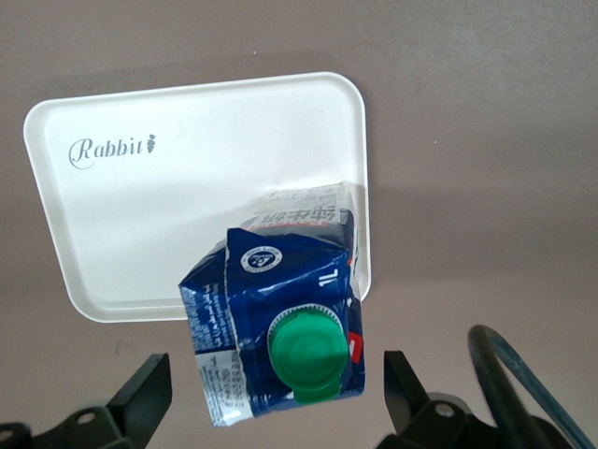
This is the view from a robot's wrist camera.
### How far off is the carton near [271, 281] from whoever took this picture (cm)? Just the number.
13.9

### For my depth test, please say which of the green cap near [307, 354] and the cream tray near [187, 186] is the farther object.
cream tray

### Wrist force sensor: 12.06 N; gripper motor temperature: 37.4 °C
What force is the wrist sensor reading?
The wrist force sensor reads 12.06 N.

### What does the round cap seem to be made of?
It seems to be made of plastic.

### how far away is the point at [357, 42] from the camera in this shot
Give it in cm. Just the number.
29.7

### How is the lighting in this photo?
Fairly soft and a little dim

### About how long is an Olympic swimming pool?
50 metres

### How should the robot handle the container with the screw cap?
Grip it gently by its sides and keep it upright so it doesn't get crushed or spill.

